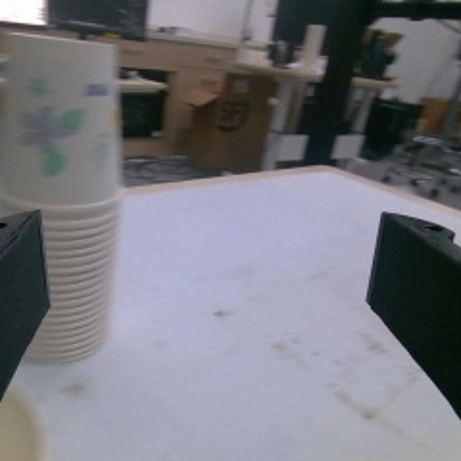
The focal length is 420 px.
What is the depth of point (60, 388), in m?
0.24
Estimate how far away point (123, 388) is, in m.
0.24
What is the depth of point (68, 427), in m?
0.21
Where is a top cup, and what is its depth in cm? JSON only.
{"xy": [62, 91], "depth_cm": 19.5}
